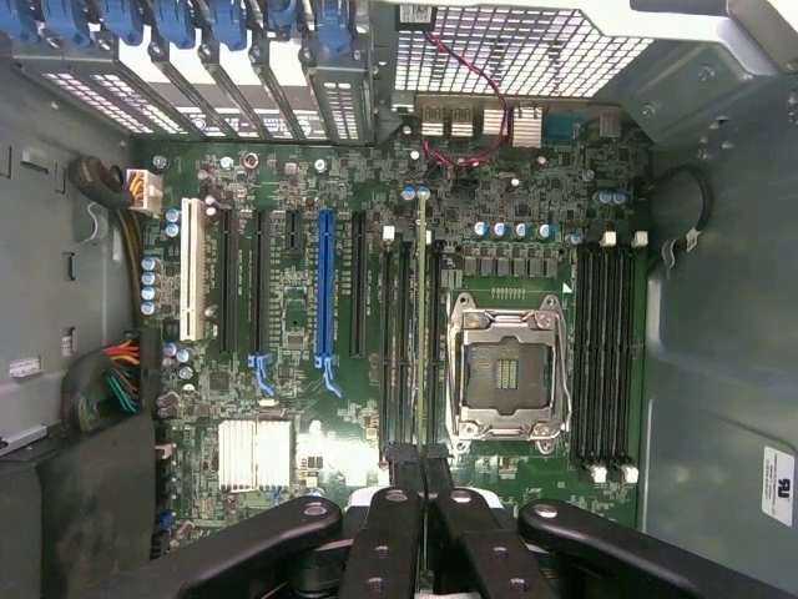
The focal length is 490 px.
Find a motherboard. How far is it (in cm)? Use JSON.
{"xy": [353, 300], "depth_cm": 31.0}
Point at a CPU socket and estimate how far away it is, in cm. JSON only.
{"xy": [508, 393], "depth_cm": 31.4}
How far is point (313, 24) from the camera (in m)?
0.191
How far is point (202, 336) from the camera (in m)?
0.307
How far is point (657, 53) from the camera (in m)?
0.210
